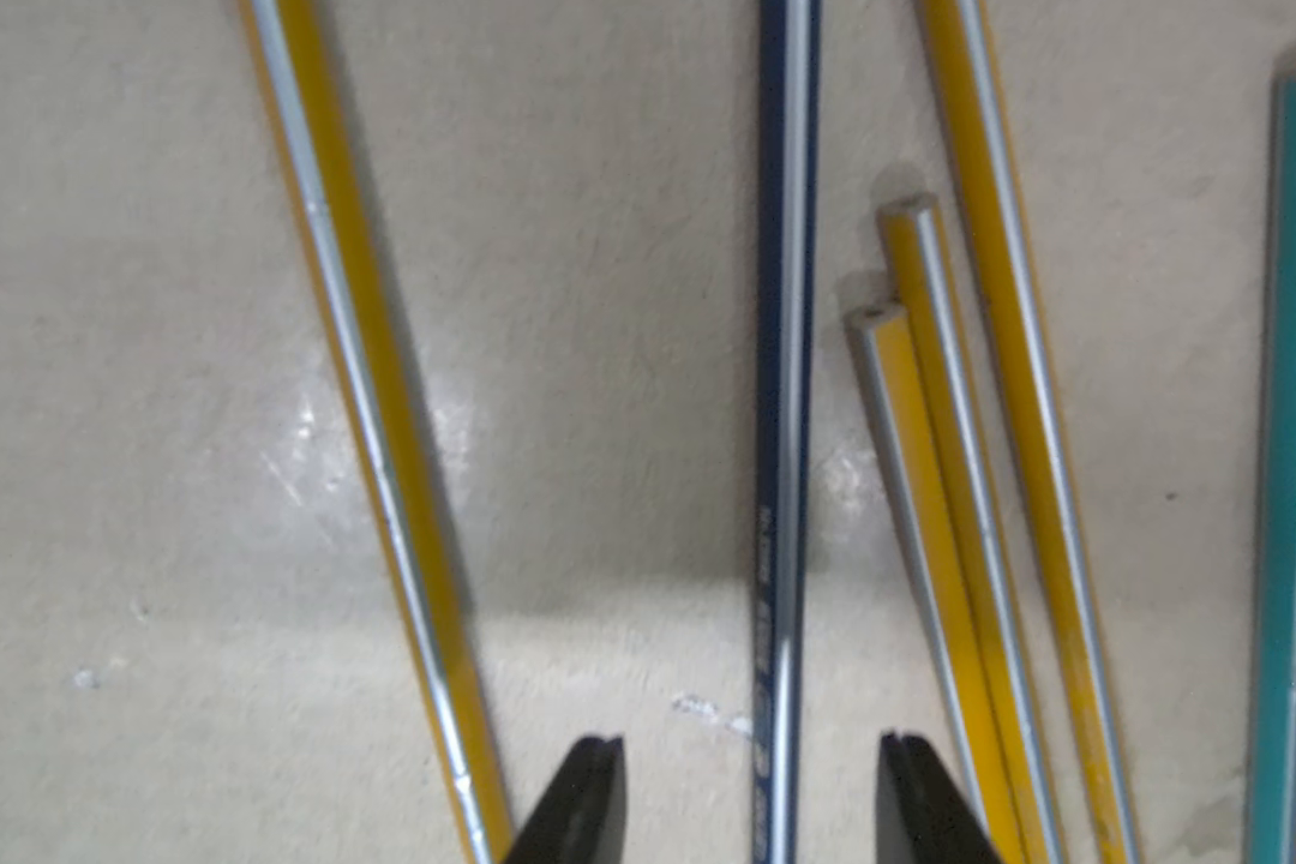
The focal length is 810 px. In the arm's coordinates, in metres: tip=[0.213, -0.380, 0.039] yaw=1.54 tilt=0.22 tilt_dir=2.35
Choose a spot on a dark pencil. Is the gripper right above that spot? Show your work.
Dark pencil: pixel (791, 249)
Where the gripper would land: (740, 665)
Offset right in the picture ≈ 0.006 m
Offset up in the picture ≈ 0.056 m
Picture right, in the arm's axes = (cos(yaw), sin(yaw)) = (cos(1.54), sin(1.54)) = (0.031, 1.000)
Picture up, in the arm's axes = (-sin(yaw), cos(yaw)) = (-1.000, 0.031)
Move = offset right · picture right + offset up · picture up = 0.006 · (0.031, 1.000) + 0.056 · (-1.000, 0.031) = (-0.056, 0.008) m
New position = tip + move = (0.213, -0.380) + (-0.056, 0.008) = (0.157, -0.372) m
Distance to move = √((-0.056)² + 0.008²) = 0.057 m
Lined up (within 0.02 m)? 0.057 ≥ 0.02, so no
